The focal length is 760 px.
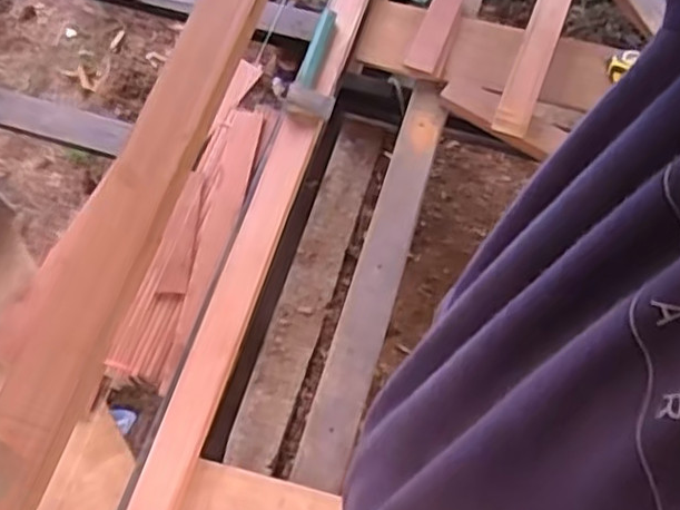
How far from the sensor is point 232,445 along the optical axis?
2208mm

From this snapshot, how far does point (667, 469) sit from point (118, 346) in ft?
4.564

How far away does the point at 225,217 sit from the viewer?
1.543 metres

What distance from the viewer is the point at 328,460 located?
138.7 centimetres

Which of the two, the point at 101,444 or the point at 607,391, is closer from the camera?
the point at 607,391

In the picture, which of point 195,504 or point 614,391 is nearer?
point 614,391

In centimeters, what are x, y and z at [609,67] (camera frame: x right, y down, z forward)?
(59.9, -42.0, 163.6)

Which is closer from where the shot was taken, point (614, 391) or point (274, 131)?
point (614, 391)

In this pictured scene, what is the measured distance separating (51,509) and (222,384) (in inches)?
14.58

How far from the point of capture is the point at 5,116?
177.9cm

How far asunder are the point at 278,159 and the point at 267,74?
1.256m

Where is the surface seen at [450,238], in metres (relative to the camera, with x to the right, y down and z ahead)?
(0.372, -0.062, 2.538)

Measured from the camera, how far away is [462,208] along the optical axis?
2.562 metres

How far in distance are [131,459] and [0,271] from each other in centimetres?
47.7

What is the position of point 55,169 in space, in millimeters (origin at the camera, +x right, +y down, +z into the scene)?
(-951, -295, 2578)

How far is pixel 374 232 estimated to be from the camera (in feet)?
4.888

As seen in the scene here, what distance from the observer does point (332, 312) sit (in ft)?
7.775

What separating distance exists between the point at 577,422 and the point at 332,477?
3.934 ft

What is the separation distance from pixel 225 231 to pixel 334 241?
3.056ft

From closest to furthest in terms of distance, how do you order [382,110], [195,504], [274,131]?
[195,504], [274,131], [382,110]

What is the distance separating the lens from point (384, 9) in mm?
1729

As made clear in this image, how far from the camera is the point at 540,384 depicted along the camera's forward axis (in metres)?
0.249

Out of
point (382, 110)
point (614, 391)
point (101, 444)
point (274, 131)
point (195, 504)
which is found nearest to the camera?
point (614, 391)
